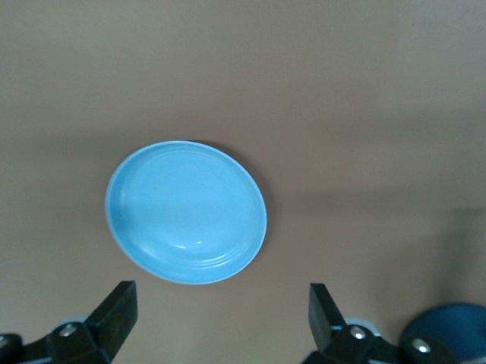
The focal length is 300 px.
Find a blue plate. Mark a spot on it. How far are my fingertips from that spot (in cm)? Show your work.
Where the fingertips would meet: at (225, 290), depth ≈ 16.4 cm
Blue plate: at (186, 212), depth ≈ 37.9 cm
Forward = object depth − fingertip depth = 37.9 − 16.4 = 21.5 cm
Right of the fingertips ≈ -6.5 cm
Down from the fingertips ≈ -2.2 cm
Straight-line distance = √(forward² + right² + down²) = √(21.5² + (-6.5)² + (-2.2)²) = 22.6 cm
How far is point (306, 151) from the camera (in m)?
0.34
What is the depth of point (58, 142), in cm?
36.1
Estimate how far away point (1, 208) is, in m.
0.40
